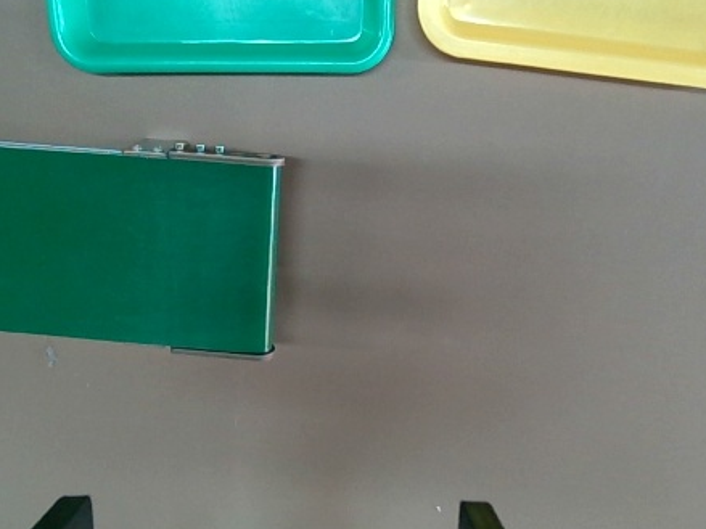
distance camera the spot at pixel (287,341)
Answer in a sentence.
It's 56.5 centimeters away.
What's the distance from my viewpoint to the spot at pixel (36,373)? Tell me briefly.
57.7 centimeters from the camera.
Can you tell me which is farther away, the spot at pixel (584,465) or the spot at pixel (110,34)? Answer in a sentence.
The spot at pixel (584,465) is the more distant one.
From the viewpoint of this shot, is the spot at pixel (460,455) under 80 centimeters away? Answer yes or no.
yes
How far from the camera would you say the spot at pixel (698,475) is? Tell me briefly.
61.2 centimeters, roughly.
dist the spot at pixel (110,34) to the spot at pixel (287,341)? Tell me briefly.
Straight line: 29.2 centimeters.
